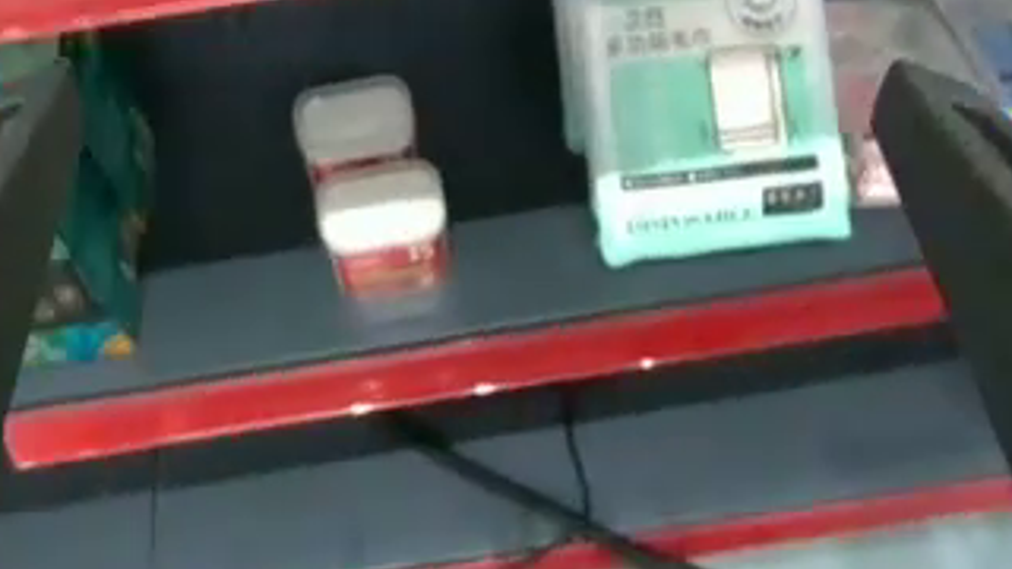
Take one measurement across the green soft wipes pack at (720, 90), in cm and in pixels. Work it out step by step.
Physical size ≈ 17.7 cm
Opposite edges: (577, 110), (831, 76)
Apparent size = sqrt((831 - 577)^2 + (110 - 76)^2) = 256 px
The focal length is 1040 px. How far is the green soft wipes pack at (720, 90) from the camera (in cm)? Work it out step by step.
Depth = focal length * physical size / apparent size = 1040 * 17.7 / 256 = 71.9 cm
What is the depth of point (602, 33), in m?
0.69
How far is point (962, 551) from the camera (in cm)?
102.9
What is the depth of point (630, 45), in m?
0.69
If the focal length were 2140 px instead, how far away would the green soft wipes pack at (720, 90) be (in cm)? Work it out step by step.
Depth = focal length * physical size / apparent size = 2140 * 17.7 / 256 = 148.0 cm
